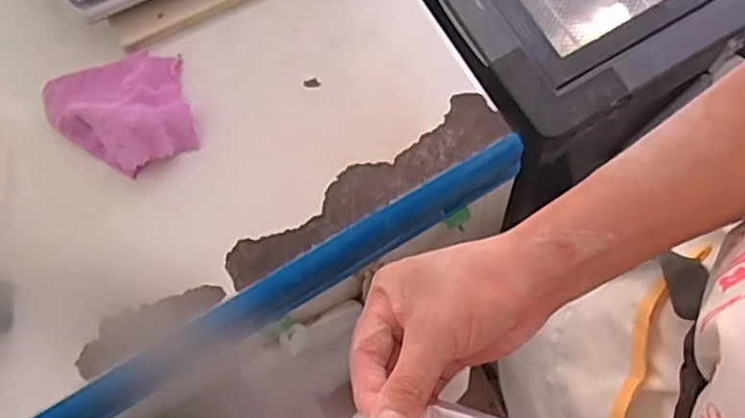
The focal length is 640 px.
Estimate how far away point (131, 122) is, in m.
0.616
